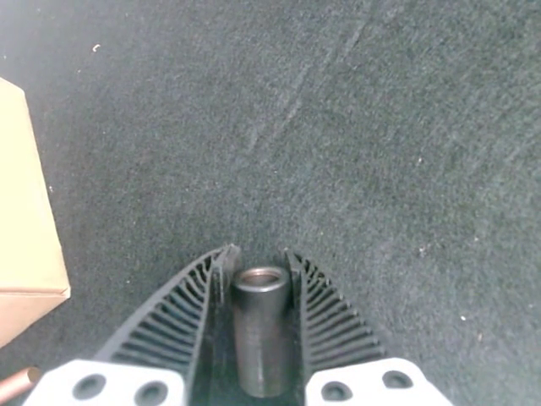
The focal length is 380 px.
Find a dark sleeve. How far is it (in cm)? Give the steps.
Location: (260, 325)
Endpoints: (234, 331), (287, 331)
Size in the image = 287 - 234 = 53 px
Physical size ≈ 1.7 cm
Depth = focal length × physical size / size in the image = 380 × 1.7 / 53 = 12.2 cm
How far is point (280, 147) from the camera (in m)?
0.16
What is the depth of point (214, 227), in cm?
16.8
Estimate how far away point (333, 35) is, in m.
0.17
